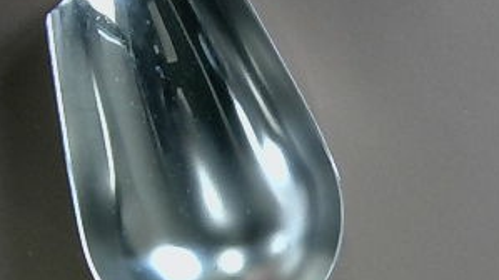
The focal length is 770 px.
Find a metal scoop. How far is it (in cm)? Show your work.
Position in the image: (204, 187)
Endpoints: (96, 278), (339, 238)
Apparent size = √((339 - 96)² + (278 - 238)²) = 246 px
Real size ≈ 9.1 cm
Depth = focal length × real size / apparent size = 770 × 9.1 / 246 = 28.5 cm
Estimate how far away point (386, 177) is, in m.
0.33
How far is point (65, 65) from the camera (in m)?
0.28
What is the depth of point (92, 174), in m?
0.28
